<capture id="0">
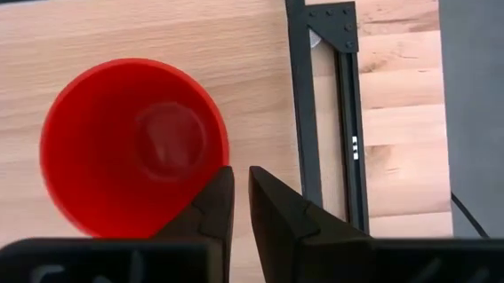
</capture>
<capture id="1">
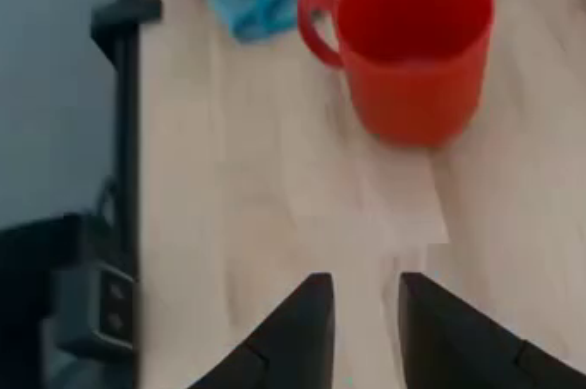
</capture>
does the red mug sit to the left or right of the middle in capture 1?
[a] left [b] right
[b] right
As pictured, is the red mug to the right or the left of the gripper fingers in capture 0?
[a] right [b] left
[b] left
